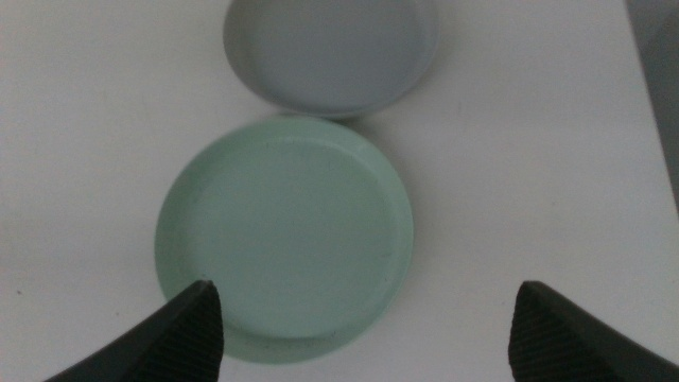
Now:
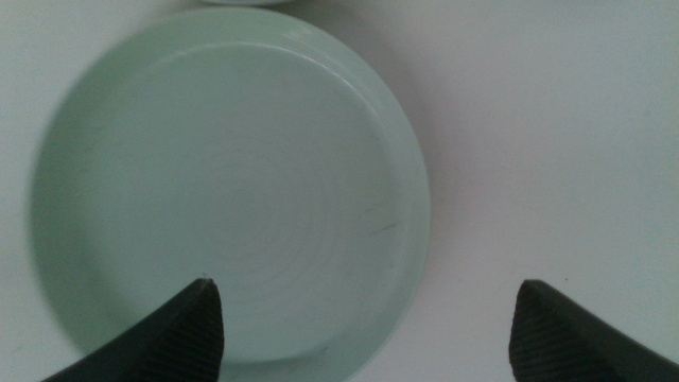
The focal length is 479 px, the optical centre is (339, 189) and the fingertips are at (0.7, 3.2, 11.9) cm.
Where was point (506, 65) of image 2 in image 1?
[466, 168]
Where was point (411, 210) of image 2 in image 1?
[400, 246]
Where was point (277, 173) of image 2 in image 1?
[316, 216]
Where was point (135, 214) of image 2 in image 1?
[221, 233]
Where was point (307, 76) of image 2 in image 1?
[344, 161]
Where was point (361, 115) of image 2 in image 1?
[375, 186]
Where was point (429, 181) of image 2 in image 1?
[414, 229]
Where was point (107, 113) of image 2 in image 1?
[215, 171]
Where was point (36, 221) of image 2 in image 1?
[159, 227]
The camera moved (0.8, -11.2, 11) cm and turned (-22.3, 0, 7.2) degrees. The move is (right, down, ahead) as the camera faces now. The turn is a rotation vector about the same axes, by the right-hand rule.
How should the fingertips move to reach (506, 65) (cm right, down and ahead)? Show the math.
In image 1: (466, 168)
Lens distortion: small
With the camera's turn undone = (466, 168) rotated by (22.3, 0, -7.2) degrees = (463, -50)
Disparity in y = -50 - 65 = -115 px
Pixels from centre = -50 - 189 = -239 px
Depth = (focal length * move down - pixels from centre * move ahead) / disparity = (479 * (-11.2) - (-239) * 11) / (-115) = (-5364.8 - (-2629)) / (-115) = -2735.8 / (-115) = 23.8 cm
Right of the camera = (x - centre x) * depth / focal length = (506 - 339) * 23.8 / 479 = 8.3 cm
Down from the camera = (y - centre y) * depth / focal length = (65 - 189) * 23.8 / 479 = -6.2 cm
From the fingertips = (right, down, depth) - fingertips = (8.3, -6.2, 23.8) - (0.7, 3.2, 11.9) = (7.6, -9.4, 11.9) cm
Between the fingers? no
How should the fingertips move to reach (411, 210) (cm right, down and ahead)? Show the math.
In image 1: (400, 246)
Lens distortion: small
With the camera's turn undone = (400, 246) rotated by (22.3, 0, -7.2) degrees = (397, 48)
Disparity in y = 48 - 210 = -162 px
Pixels from centre = 48 - 189 = -141 px
Depth = (focal length * move down - pixels from centre * move ahead) / disparity = (479 * (-11.2) - (-141) * 11) / (-162) = (-5364.8 - (-1551)) / (-162) = -3813.8 / (-162) = 23.5 cm
Right of the camera = (x - centre x) * depth / focal length = (411 - 339) * 23.5 / 479 = 3.5 cm
Down from the camera = (y - centre y) * depth / focal length = (210 - 189) * 23.5 / 479 = 1.0 cm
From the fingertips = (right, down, depth) - fingertips = (3.5, 1.0, 23.5) - (0.7, 3.2, 11.9) = (2.8, -2.2, 11.6) cm
Between the fingers? no
